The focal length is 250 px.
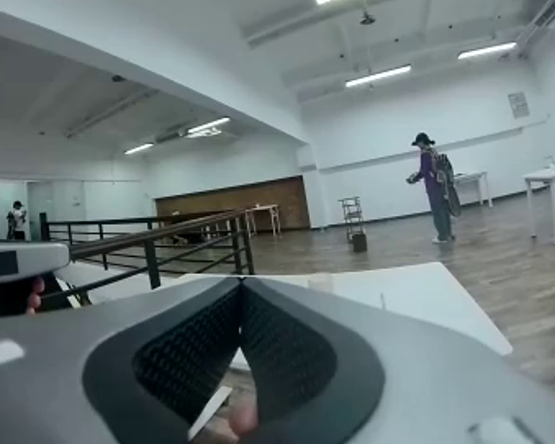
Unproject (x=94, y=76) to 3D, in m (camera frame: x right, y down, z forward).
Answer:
(-3.093, -2.323, 2.974)

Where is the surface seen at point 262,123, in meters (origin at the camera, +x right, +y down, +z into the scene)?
(-0.192, -1.391, 3.327)

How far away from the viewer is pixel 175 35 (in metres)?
1.63

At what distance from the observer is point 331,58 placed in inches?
153.63

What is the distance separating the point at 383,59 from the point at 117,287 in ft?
19.08

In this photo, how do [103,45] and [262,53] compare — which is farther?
[262,53]

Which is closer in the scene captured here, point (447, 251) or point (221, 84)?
point (221, 84)

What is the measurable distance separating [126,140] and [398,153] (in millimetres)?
6820

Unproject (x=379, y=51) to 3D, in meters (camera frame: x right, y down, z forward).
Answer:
(1.940, -2.924, 3.646)

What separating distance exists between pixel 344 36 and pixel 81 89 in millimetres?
4849

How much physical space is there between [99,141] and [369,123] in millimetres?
6948

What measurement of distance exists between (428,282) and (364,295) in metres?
0.22

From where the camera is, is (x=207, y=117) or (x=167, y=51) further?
(x=207, y=117)

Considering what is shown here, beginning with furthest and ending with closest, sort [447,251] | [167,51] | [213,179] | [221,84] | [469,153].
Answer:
[213,179] → [469,153] → [447,251] → [221,84] → [167,51]

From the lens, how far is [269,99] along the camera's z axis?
3.58 metres

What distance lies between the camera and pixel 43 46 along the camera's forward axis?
80.4 centimetres

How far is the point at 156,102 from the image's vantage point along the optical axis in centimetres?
434.1

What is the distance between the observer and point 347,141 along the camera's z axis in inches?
212.33

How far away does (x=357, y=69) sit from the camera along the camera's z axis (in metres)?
3.90

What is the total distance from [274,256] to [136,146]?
4.94 meters

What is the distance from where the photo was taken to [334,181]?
18.919 feet

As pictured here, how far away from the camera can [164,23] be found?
1.50m

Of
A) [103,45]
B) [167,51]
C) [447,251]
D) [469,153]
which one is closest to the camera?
[103,45]
